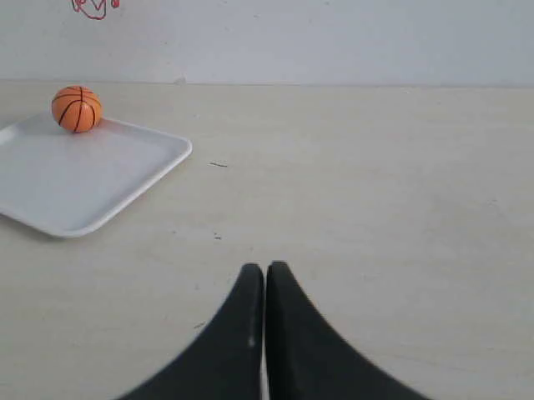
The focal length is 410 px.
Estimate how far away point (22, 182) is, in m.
0.459
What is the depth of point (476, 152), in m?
0.498
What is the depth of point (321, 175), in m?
0.464
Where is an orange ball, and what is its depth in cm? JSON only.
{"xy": [78, 109], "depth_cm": 51.9}
